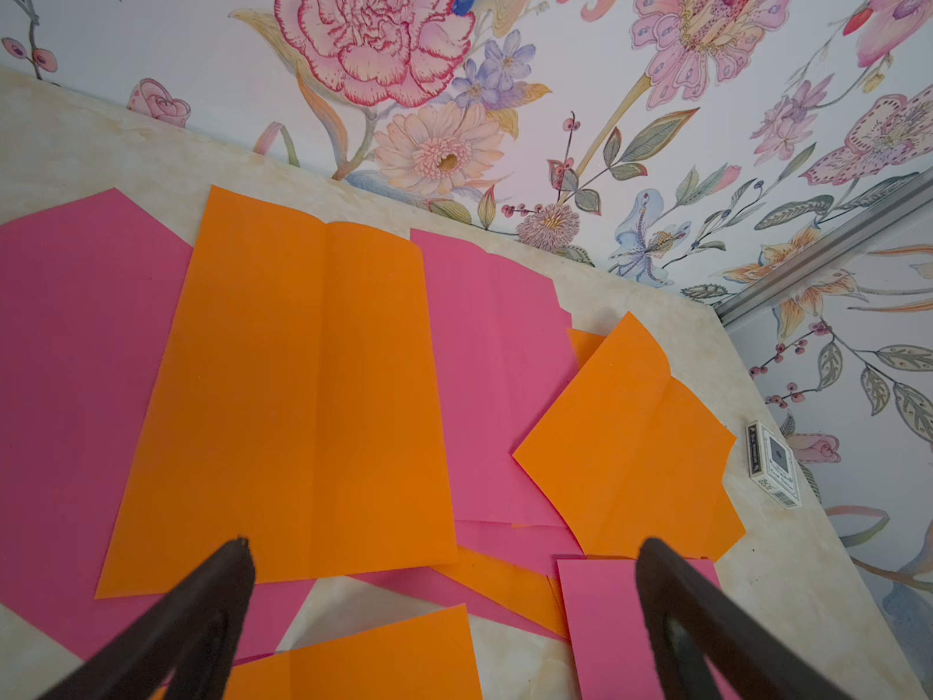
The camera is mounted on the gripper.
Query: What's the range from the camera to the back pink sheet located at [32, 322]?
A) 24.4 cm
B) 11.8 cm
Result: A) 24.4 cm
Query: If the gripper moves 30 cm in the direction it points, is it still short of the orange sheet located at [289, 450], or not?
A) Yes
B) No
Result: B) No
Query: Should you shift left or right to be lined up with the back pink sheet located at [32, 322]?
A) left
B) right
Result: A) left
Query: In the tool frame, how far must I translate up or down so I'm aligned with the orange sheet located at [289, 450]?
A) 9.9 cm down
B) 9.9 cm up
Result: A) 9.9 cm down
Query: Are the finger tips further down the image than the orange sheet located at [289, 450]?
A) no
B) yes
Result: B) yes
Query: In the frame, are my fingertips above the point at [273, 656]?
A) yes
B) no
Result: A) yes
